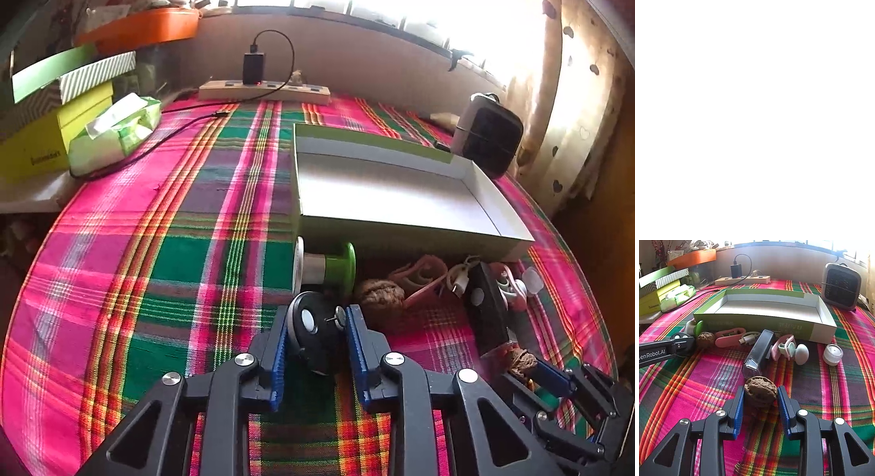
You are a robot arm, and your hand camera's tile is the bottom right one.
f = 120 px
1. Find the depth of the pink-and-mint holder at (786, 346). In centimeters, please. Leave out the unit.
14.1
2. Out of the power strip at (743, 279) and the brown walnut at (761, 390), which is closer in?
brown walnut
3. How much is the distance from the black power bank at (759, 352) to the power strip at (743, 279)? In centimeters, please. Leave out the unit.
46.1
4. Checking: how far is the tissue pack at (678, 297) from my camera right now? In centimeters, please. Leave out the unit.
31.7
